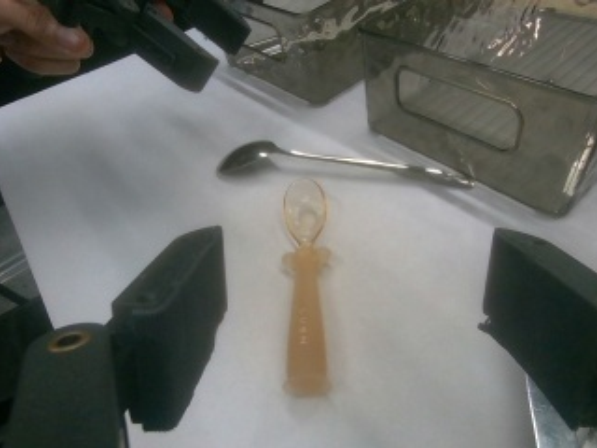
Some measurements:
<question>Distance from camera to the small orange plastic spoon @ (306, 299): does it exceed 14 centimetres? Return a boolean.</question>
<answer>true</answer>
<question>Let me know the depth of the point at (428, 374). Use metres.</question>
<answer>0.179 metres</answer>
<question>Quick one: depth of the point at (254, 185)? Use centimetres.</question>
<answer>28.8 centimetres</answer>
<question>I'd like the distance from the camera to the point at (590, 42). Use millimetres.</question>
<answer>338 millimetres</answer>
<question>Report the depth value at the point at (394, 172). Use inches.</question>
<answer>10.7 inches</answer>
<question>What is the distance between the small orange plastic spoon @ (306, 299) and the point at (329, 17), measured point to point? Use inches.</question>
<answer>8.4 inches</answer>
